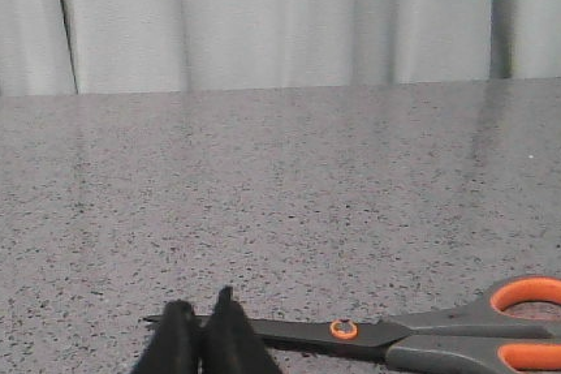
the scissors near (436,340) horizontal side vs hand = right
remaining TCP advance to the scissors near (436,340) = 10.5 centimeters
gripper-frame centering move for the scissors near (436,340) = 8.9 centimeters to the right, then 7.5 centimeters down
